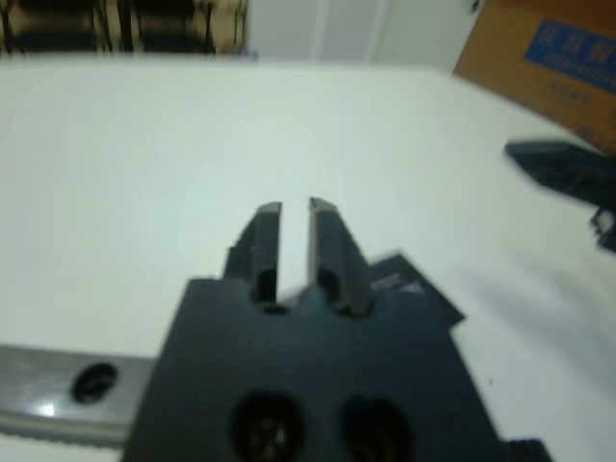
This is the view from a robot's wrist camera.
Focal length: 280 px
Who is nearer to the camera, the point at (420,266) or the point at (175,288)? -> The point at (175,288)
From where this photo was taken, how far away is the point at (109,349)? -> Approx. 0.143 meters
How far away does the point at (163,321) sit from the point where this was shot? -> Approx. 0.158 meters
How far off is the point at (517,426) from whoever took this picture? -> Approx. 0.142 meters
If I drew a straight line from the point at (163,321) to the point at (537,384), how long would it be? -> Approx. 0.216 meters
If I'm looking through this camera, how far away is the point at (156,339)? -> Approx. 0.150 meters
What's the distance from my viewpoint to the point at (537,384)? -> Approx. 0.159 meters
In the actual world, the point at (517,426) is how far from the point at (175,288)? -> Approx. 0.201 meters
